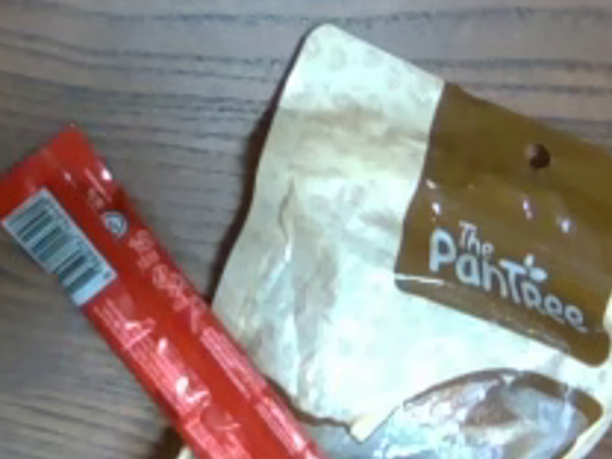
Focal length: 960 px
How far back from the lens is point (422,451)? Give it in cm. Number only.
28.5
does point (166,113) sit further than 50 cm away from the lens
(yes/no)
no
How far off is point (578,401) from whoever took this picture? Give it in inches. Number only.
11.3
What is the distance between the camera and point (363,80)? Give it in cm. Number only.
27.4
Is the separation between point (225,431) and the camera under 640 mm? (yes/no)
yes
